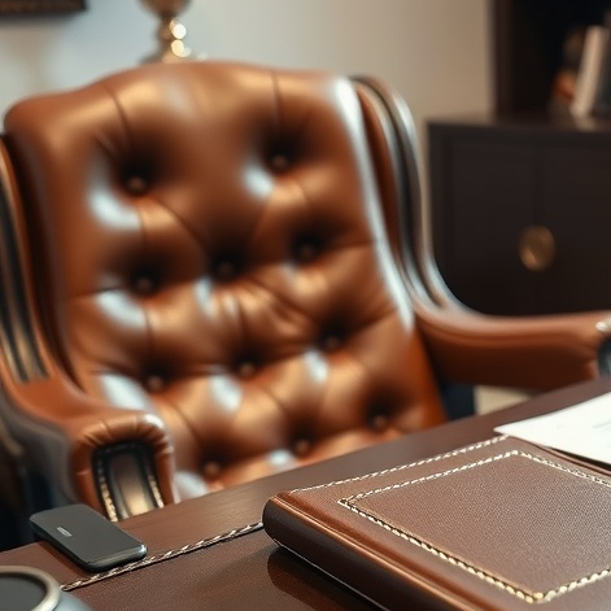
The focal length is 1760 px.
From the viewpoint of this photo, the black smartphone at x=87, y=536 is 126 cm away.
